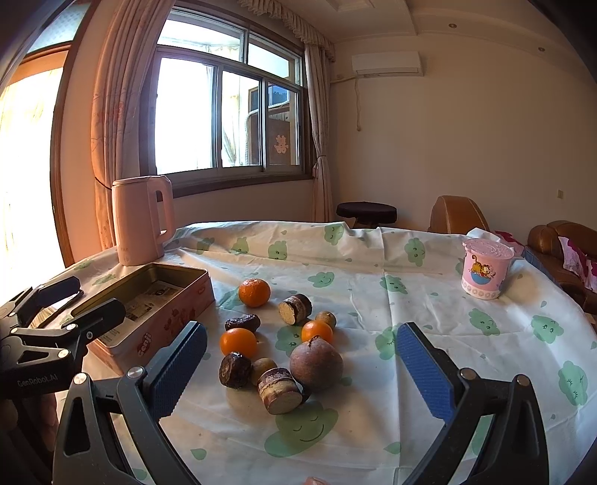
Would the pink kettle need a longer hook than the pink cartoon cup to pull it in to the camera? yes
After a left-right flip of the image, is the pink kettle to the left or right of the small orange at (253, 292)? right
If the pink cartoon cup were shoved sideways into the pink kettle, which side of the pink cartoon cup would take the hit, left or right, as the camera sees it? left
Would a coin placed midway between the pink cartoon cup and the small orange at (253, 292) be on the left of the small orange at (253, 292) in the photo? no
